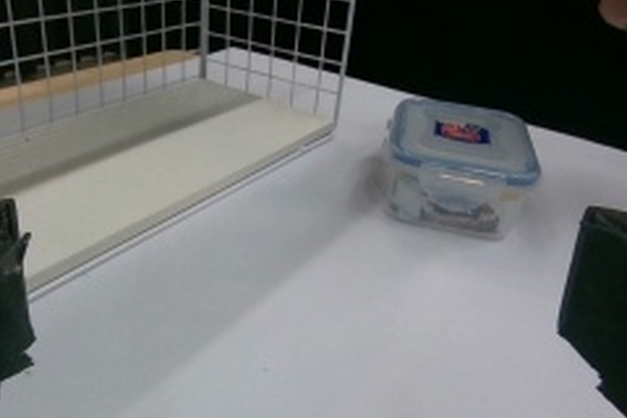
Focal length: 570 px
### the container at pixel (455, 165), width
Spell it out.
nine centimetres

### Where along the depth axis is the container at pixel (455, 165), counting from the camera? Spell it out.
thirty-five centimetres

